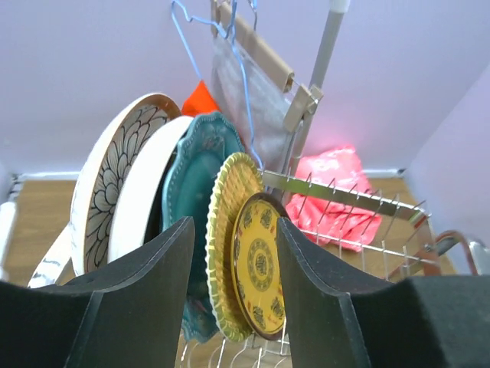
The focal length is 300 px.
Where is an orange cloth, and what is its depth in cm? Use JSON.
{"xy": [201, 103], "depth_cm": 51.2}
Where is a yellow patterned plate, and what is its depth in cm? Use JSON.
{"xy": [254, 258], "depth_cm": 31.6}
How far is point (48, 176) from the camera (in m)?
0.797
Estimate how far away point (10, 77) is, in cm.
59.8
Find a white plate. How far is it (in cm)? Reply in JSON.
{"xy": [133, 208], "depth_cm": 18.6}
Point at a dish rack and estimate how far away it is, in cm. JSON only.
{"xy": [417, 254], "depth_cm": 38.7}
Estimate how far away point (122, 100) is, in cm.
67.4
